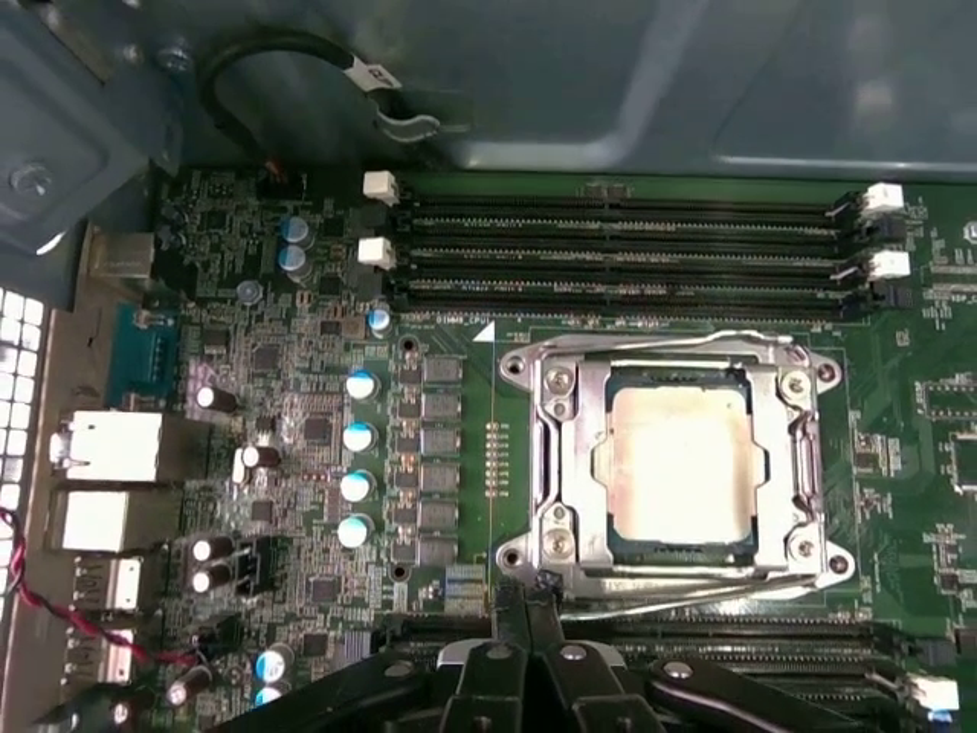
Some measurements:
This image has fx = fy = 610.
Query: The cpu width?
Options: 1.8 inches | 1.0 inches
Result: 1.8 inches
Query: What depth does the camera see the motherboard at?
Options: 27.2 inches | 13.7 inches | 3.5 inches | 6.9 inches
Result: 6.9 inches
